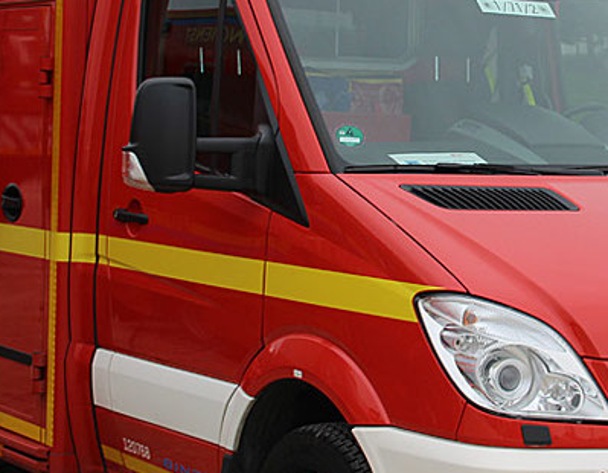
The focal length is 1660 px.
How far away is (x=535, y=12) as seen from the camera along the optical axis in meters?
5.89

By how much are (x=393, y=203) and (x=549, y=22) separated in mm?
1337

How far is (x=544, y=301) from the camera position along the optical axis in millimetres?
4591

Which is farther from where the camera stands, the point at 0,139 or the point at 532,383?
the point at 0,139

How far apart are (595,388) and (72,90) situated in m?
2.47

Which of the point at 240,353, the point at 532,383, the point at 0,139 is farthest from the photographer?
the point at 0,139

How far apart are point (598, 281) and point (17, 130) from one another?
264 cm

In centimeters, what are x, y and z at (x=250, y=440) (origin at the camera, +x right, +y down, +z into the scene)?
(-17, 65, 538)

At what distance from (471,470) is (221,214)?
140 centimetres

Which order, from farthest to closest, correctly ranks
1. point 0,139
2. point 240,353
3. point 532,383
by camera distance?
1. point 0,139
2. point 240,353
3. point 532,383

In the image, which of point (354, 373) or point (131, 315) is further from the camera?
point (131, 315)

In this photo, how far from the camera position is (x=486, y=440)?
4500 millimetres

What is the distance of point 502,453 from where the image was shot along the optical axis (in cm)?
448

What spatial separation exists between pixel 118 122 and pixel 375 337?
1.63 meters

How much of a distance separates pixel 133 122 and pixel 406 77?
92 cm

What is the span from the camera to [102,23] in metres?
6.07

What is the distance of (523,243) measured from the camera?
4.80 meters

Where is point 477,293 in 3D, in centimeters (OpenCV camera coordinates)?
(48, 16, 459)

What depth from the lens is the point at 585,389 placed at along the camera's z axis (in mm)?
4537

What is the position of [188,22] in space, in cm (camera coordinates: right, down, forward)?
(-40, -74, 572)

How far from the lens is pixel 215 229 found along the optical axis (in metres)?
5.49

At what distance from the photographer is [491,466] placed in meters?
4.48
